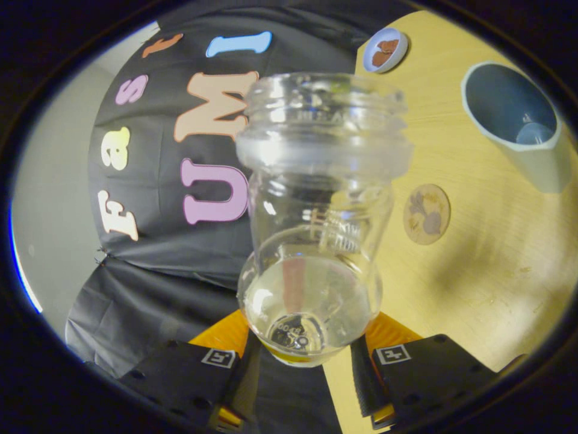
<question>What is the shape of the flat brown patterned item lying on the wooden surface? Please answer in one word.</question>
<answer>Round</answer>
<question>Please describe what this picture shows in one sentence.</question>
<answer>A gripper with orange and black fingers holds a clear, transparent bottle above a surface that is partly covered in black material with colourful letters and partly light wood, on which a blue-grey cup, a small bowl and a flat brown patterned item rest.</answer>
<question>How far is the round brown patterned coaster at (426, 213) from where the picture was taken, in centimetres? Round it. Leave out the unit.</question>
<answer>21</answer>
